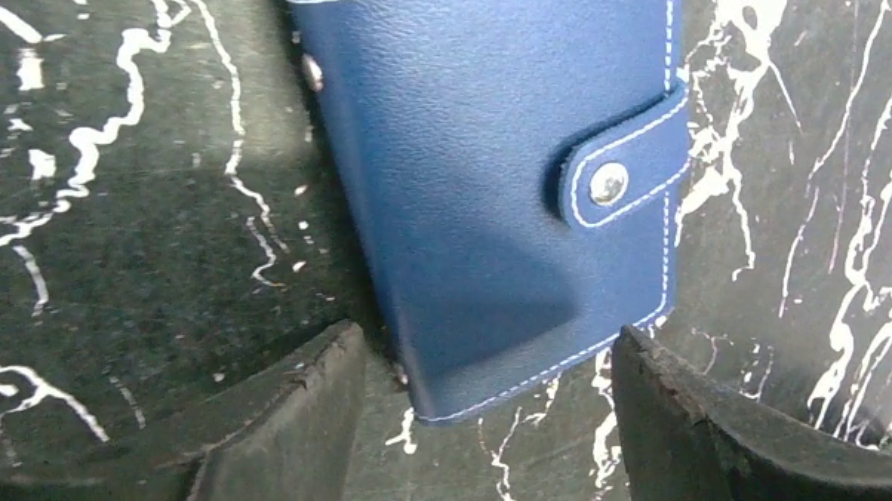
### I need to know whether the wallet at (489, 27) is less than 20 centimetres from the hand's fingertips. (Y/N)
Y.

